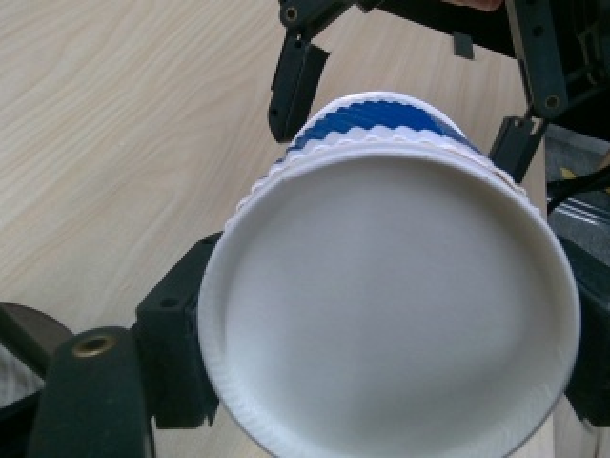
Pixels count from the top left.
farther target (pixel x=387, y=25, the cup at pixel x=384, y=294) = pixel x=387, y=25
measured distance pixel x=542, y=201 to pixel x=2, y=159 = 35.3 cm
farther one between pixel x=170, y=432 and pixel x=546, y=21 = pixel x=170, y=432
